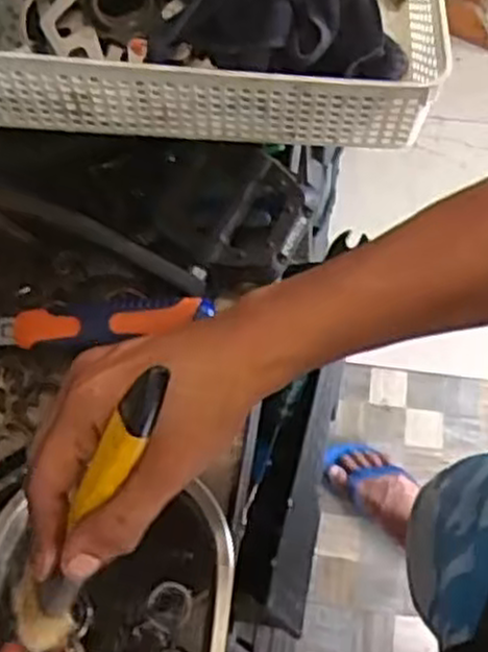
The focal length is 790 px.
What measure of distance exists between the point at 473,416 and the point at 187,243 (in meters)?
0.97

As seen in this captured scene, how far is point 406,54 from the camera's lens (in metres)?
0.56

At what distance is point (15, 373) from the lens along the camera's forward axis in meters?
0.58

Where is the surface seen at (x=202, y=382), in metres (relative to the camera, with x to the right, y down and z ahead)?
(-0.020, 0.026, 0.391)

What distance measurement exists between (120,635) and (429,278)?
0.935ft

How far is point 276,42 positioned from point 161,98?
85 mm

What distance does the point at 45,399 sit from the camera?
0.58 metres

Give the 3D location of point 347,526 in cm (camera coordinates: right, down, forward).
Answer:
(17.0, 31.9, 135.7)

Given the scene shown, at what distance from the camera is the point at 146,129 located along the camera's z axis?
1.772 feet

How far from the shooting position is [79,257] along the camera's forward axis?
60.4cm

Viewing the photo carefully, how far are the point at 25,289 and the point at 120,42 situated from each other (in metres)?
0.20

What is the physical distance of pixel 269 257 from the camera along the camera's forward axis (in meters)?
0.58

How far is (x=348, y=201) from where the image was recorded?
5.237 feet

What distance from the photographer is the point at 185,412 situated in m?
0.38

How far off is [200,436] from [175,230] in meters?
0.23

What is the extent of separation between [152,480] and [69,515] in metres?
0.05

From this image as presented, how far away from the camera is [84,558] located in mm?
388

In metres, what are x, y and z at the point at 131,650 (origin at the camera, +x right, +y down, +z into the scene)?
(-0.065, 0.186, 0.503)
